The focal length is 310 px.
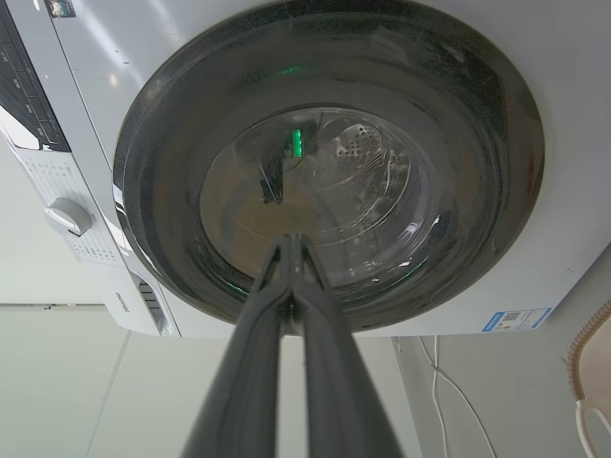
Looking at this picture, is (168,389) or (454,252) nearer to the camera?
(454,252)

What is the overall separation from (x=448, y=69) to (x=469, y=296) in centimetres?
38.9

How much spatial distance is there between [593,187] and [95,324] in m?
1.881

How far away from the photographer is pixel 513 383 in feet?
2.454

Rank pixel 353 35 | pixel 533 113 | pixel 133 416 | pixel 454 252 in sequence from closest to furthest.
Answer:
pixel 353 35, pixel 533 113, pixel 454 252, pixel 133 416

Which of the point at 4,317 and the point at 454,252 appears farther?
the point at 4,317

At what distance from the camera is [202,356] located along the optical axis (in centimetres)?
142.4

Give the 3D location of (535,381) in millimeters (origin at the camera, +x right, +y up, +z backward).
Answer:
(489, -324, -680)

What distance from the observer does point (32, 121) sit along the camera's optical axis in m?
0.343

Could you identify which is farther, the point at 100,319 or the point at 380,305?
the point at 100,319

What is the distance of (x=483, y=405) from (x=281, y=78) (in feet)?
3.261

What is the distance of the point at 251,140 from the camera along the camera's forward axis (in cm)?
34.6

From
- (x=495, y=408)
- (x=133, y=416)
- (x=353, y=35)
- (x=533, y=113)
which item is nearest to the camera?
(x=353, y=35)

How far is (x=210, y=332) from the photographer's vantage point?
54.3 cm

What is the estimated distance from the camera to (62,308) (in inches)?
60.92

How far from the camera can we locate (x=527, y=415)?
706 mm

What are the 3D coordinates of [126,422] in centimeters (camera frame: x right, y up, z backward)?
(-73.9, -80.1, -123.7)

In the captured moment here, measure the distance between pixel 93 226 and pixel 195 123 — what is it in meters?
0.247

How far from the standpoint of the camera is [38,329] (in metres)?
1.470

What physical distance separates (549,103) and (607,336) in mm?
300

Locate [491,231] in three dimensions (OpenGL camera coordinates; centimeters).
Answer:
(22.8, -0.3, -39.8)

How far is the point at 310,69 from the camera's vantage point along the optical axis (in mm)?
264

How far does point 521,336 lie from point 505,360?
99mm
